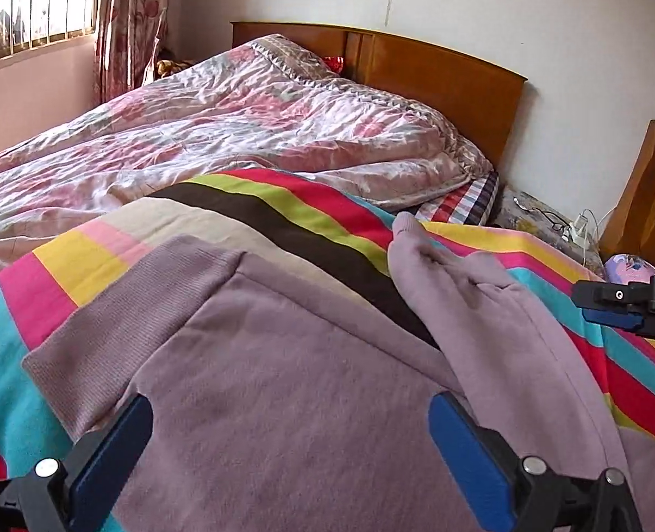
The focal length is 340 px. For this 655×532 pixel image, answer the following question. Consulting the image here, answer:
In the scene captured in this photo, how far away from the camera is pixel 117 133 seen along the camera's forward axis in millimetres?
893

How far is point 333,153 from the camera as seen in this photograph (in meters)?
0.801

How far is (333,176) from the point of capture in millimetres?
734

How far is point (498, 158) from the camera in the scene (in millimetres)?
1315

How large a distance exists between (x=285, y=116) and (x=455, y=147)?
2.183ft

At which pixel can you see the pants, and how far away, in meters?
(293, 407), 0.149 meters

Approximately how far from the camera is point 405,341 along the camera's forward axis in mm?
202

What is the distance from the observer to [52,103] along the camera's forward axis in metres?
1.181

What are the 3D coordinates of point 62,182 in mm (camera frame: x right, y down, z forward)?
(-607, -219, 590)

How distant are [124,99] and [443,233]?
122.5 centimetres

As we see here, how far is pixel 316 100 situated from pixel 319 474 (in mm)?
1317

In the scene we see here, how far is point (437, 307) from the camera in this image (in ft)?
0.700

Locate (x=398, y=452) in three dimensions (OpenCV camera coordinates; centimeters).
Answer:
(3.8, 9.2, 14.7)

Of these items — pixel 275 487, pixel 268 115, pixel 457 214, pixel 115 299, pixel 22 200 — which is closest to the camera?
pixel 275 487

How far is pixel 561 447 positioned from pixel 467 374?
90 millimetres

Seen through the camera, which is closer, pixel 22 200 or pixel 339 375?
pixel 339 375

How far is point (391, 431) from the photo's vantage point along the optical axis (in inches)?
6.10

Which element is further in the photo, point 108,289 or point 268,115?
point 268,115
